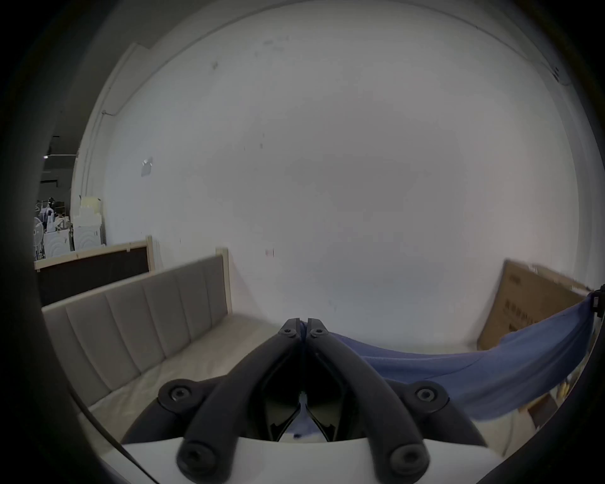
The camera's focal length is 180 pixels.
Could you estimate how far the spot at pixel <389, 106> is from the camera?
The camera is 60.8 centimeters from the spot at pixel <389, 106>.
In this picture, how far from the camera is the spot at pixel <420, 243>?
The camera is 66.8 centimeters from the spot at pixel <420, 243>.
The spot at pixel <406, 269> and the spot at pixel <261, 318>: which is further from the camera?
The spot at pixel <261, 318> is farther.
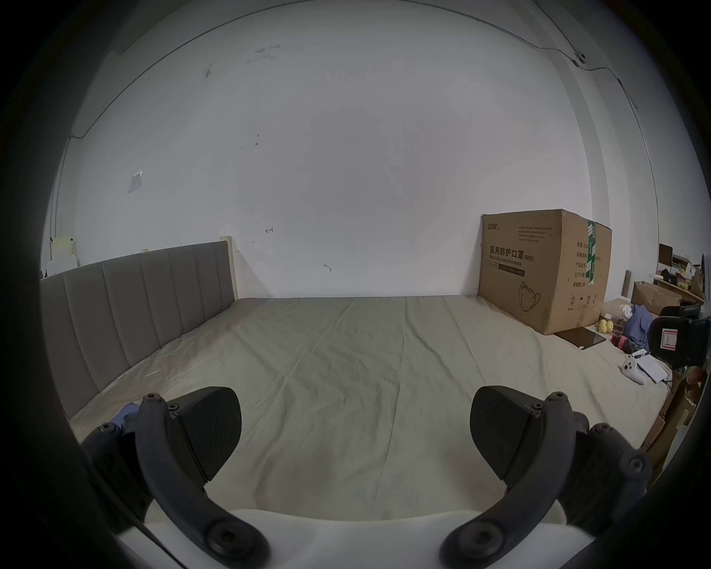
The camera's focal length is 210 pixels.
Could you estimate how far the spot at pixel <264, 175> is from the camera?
The camera is 102.9 centimeters from the spot at pixel <264, 175>.
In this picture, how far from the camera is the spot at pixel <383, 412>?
The camera is 37.4 centimeters from the spot at pixel <383, 412>.
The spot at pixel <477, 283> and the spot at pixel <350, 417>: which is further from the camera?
The spot at pixel <477, 283> is farther.
